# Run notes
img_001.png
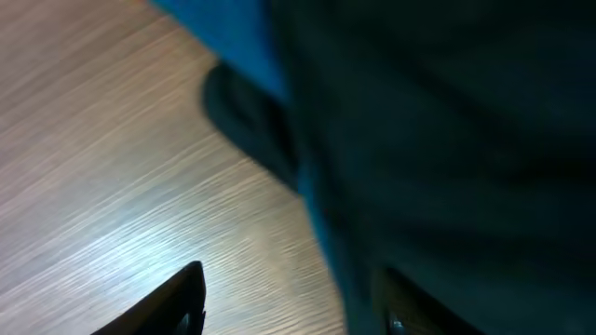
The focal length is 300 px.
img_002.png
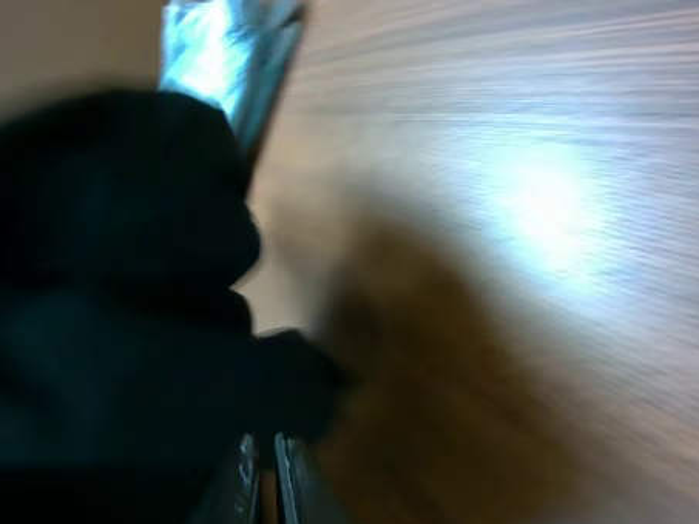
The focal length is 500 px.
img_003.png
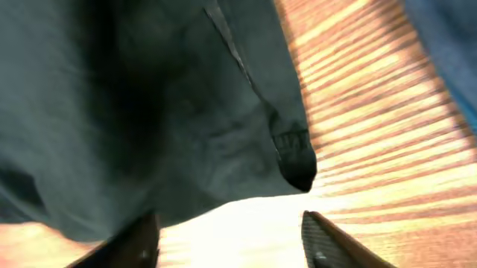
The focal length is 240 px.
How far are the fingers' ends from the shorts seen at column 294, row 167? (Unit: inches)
3.3
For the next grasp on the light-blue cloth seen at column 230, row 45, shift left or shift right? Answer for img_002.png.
left
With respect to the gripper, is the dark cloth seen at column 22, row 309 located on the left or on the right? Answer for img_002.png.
left
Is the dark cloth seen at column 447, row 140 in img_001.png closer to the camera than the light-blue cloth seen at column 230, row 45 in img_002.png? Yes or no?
Yes.
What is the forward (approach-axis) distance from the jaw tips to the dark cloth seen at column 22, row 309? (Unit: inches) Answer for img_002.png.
3.0
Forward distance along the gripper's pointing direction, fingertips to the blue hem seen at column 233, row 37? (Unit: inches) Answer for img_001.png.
5.0
